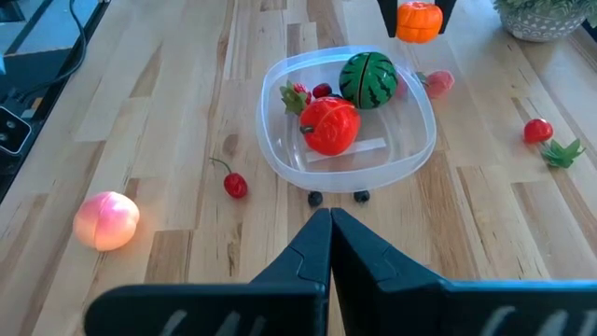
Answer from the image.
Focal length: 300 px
- need to line the fingers up with the green leaf at (x=560, y=150), which way, left or right? Answer in a sentence.
- For alignment with the green leaf at (x=560, y=150), the direction of travel is right.
- need to line the fingers up with the small red tomato at (x=537, y=131), which way, left or right? Answer in a sentence.
- For alignment with the small red tomato at (x=537, y=131), the direction of travel is right.
- What's the camera depth reading for the green leaf at (x=560, y=150)? Answer in a sentence.
- From the viewpoint of this photo, the green leaf at (x=560, y=150) is 31.1cm away.
- camera to the small red tomato at (x=537, y=131) distance pls
Answer in a sentence.
- The distance between the camera and the small red tomato at (x=537, y=131) comes out to 31.6cm.
